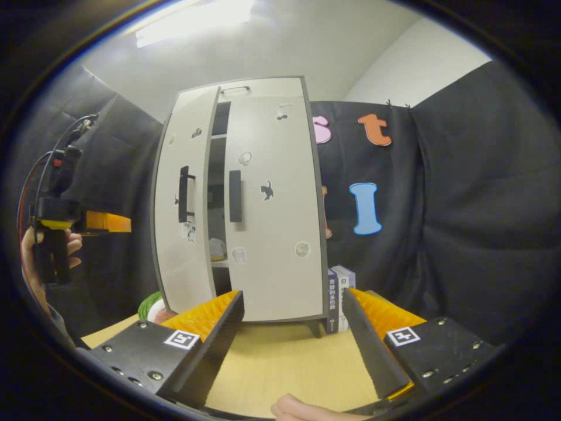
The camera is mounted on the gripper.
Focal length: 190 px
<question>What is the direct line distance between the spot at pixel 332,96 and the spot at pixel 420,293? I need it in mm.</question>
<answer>approximately 2786 mm</answer>
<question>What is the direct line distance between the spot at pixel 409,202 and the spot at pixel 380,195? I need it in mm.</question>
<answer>approximately 202 mm</answer>
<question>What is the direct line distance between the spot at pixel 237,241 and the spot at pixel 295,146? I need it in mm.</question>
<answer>approximately 352 mm</answer>
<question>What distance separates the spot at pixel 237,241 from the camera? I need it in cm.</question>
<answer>approximately 50.4 cm</answer>
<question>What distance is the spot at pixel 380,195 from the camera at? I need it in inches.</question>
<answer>approximately 37.6 in</answer>
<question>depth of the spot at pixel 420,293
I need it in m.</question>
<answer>approximately 0.832 m</answer>
